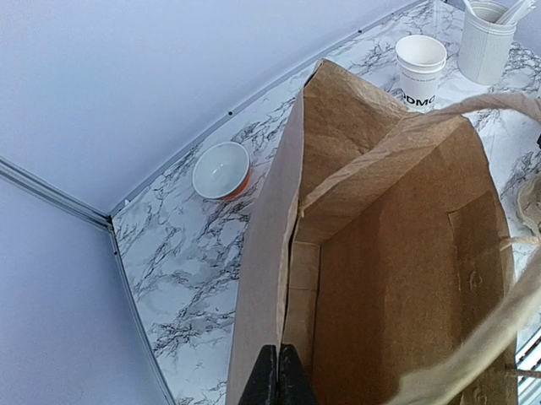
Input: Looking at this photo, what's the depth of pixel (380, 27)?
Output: around 60.7 cm
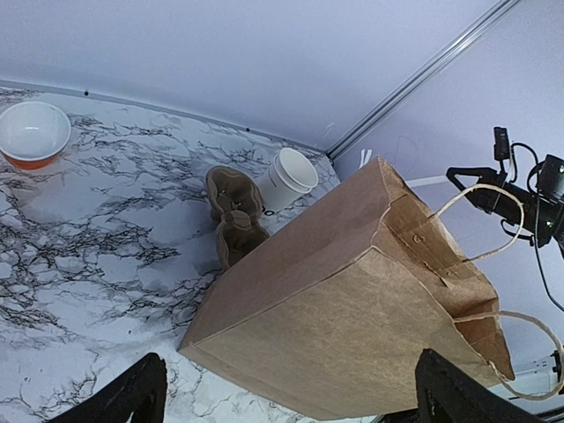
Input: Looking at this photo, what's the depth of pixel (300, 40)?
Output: around 56.4 cm
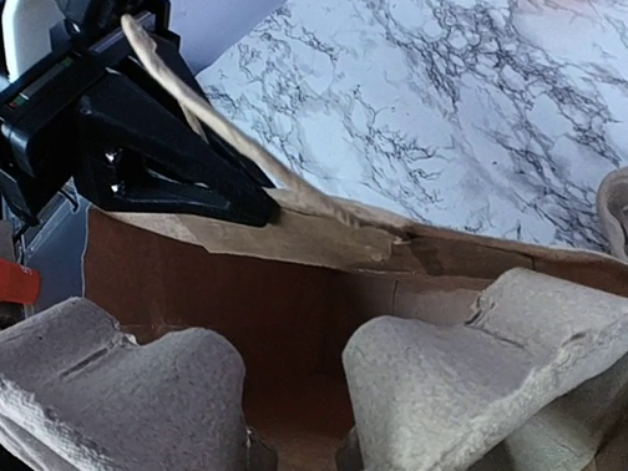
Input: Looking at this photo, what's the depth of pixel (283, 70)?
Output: around 60.7 cm
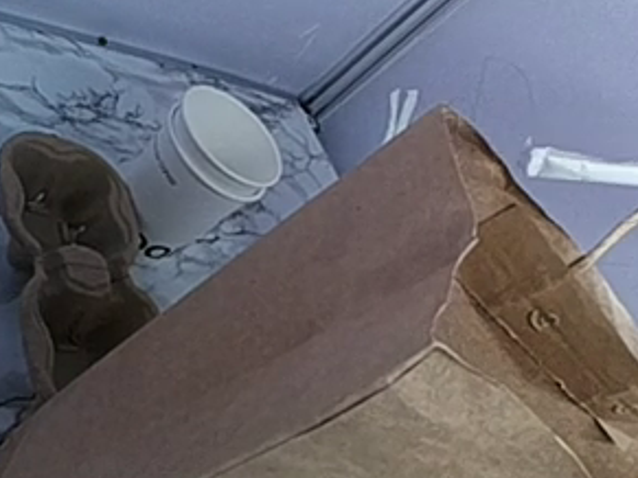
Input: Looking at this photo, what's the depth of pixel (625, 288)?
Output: around 75.6 cm
